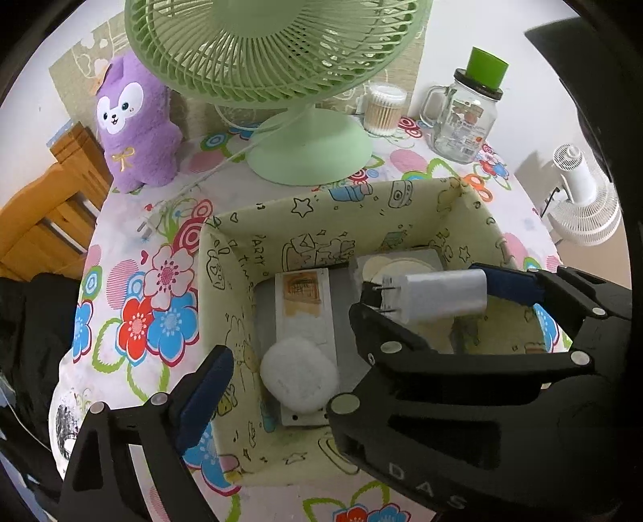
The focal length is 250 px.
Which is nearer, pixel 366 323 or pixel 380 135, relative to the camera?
pixel 366 323

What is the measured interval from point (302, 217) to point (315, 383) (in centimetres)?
10.5

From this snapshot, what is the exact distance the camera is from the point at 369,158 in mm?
297

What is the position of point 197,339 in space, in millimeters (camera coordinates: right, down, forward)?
(-116, 55, 201)

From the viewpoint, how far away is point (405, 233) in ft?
0.625

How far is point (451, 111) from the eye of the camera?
24.2 cm

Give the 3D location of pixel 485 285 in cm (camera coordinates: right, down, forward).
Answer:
(9.5, 0.3, 12.4)

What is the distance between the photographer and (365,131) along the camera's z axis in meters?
0.311

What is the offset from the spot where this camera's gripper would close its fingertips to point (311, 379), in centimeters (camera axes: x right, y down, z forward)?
(-0.7, 2.8, 1.7)

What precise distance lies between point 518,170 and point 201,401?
86.4 cm

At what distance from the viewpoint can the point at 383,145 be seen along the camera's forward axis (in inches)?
12.36

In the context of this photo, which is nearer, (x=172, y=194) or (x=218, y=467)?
(x=218, y=467)

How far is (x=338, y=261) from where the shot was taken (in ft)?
0.670

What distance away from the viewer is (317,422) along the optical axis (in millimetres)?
154

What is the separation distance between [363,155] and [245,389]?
0.979ft

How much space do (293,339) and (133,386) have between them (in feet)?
0.614

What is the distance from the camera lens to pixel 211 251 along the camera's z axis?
132mm

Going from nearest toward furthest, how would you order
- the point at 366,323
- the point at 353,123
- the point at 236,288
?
the point at 366,323, the point at 236,288, the point at 353,123

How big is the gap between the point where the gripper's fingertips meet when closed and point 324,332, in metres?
0.047

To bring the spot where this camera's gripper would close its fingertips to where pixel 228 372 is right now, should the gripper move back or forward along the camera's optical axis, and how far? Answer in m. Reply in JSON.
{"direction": "back", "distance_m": 0.030}

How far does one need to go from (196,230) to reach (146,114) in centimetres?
17.8

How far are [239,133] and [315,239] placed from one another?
0.948ft

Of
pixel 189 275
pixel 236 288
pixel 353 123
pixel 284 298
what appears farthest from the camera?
pixel 353 123

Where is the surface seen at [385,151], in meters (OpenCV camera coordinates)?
(0.087, -0.183, 0.308)

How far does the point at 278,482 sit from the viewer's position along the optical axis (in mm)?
82

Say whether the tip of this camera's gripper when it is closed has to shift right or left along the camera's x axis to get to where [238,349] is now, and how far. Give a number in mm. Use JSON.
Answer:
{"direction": "left", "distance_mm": 50}

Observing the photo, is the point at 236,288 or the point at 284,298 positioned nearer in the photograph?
the point at 236,288
